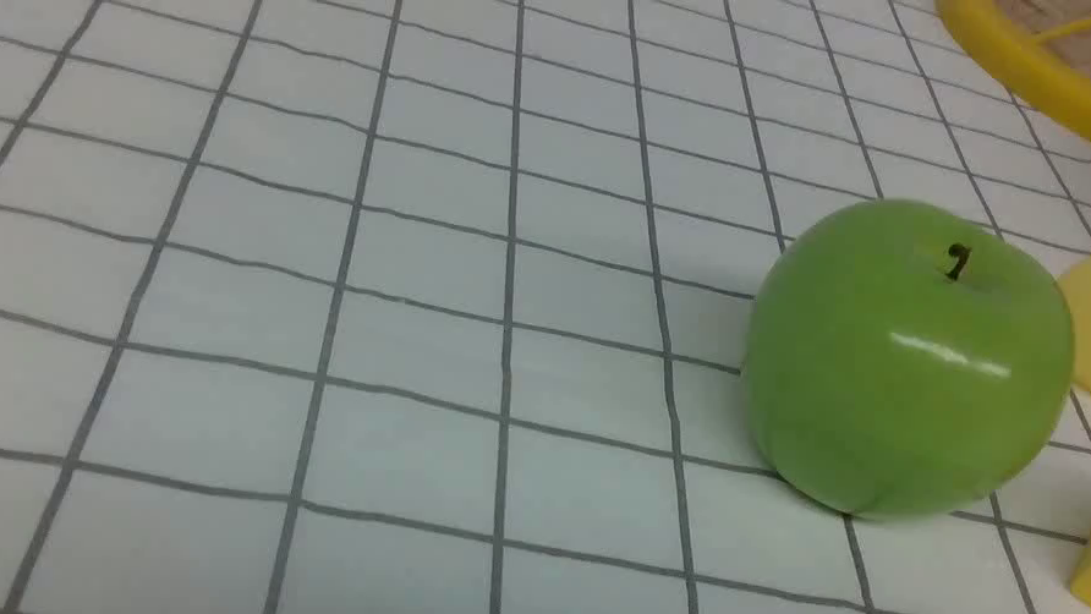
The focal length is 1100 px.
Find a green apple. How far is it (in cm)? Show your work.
Position in the image: (908, 368)
Opposite edges: (756, 304), (1053, 427)
Size in the image = √((1053 - 756)² + (427 - 304)²) = 321 px
True size ≈ 7.6 cm
Depth = focal length × true size / size in the image = 1100 × 7.6 / 321 = 26.0 cm
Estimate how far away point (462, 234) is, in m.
0.328
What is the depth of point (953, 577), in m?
0.286
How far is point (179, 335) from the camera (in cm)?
26.9
